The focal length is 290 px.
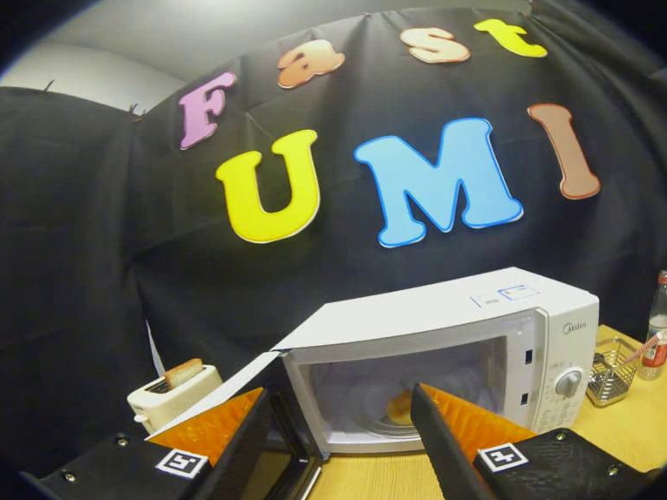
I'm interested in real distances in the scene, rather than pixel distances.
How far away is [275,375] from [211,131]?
87.4 cm

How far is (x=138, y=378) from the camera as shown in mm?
698

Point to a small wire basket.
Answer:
(611, 375)

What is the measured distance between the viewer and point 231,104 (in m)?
0.796

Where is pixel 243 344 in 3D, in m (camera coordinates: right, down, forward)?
(-0.260, 0.304, 0.746)

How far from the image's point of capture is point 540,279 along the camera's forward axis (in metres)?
0.337

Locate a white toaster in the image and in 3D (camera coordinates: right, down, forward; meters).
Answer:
[173,395], at (-0.290, 0.286, 0.387)

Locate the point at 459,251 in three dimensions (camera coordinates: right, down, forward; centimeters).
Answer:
(28.4, -0.2, 60.5)

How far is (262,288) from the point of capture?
73.3 centimetres

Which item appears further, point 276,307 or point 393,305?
point 276,307

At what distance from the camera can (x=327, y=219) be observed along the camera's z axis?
691 mm

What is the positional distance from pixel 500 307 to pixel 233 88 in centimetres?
104.4

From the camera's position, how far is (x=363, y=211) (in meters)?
0.668

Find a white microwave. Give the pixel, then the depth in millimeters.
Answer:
(463, 338), 259 millimeters

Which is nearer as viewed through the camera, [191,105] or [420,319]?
[420,319]

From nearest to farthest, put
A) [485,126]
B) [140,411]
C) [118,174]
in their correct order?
[140,411], [485,126], [118,174]

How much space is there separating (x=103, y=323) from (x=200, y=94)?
0.979 m

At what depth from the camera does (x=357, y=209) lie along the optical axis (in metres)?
0.672

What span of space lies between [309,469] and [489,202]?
0.677 metres

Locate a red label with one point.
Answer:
(658, 351)

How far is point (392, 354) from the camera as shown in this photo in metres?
0.277
